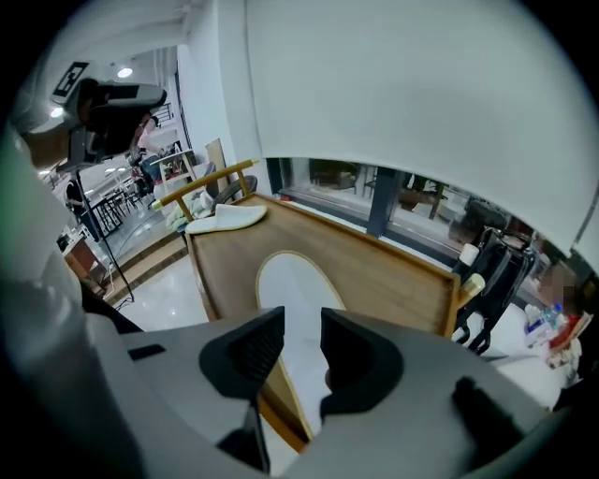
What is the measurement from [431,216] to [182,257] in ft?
8.385

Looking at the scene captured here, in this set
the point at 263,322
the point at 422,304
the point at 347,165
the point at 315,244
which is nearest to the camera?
the point at 263,322

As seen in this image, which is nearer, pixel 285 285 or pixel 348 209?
pixel 285 285

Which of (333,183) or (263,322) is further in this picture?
(333,183)

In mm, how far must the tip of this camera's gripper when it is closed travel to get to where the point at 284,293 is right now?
98

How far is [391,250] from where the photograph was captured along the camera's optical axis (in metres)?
0.234

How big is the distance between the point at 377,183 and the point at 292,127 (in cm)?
54.8

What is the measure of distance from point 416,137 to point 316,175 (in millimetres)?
988

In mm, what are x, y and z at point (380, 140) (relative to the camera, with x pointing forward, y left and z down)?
(423, -288, -364)

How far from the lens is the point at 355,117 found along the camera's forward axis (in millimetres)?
434

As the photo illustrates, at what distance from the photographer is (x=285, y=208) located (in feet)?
1.384

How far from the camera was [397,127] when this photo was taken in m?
0.356

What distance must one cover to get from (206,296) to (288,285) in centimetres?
14.2

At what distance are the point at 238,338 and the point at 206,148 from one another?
6.765 feet

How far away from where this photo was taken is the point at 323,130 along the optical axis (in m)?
0.559

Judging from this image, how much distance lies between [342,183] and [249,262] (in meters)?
1.057

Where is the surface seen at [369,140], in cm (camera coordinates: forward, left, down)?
(45.2, -25.7, -38.0)

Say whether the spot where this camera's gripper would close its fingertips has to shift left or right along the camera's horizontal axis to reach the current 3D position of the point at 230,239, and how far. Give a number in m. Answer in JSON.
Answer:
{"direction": "left", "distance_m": 0.177}

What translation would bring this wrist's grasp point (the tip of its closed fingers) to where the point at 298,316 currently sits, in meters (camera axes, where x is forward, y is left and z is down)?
(0.066, -0.001, 0.049)

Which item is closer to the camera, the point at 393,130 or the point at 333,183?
the point at 393,130

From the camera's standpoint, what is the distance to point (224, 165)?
113.6 cm

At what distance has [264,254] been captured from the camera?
281 millimetres

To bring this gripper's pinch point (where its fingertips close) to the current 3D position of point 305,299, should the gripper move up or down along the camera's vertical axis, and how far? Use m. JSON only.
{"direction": "down", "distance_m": 0.033}

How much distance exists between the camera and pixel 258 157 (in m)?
0.997

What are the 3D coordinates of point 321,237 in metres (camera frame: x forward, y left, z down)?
(0.303, -0.041, -0.004)

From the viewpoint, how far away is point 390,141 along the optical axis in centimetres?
40.0

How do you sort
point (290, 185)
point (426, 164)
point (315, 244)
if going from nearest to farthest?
1. point (315, 244)
2. point (426, 164)
3. point (290, 185)
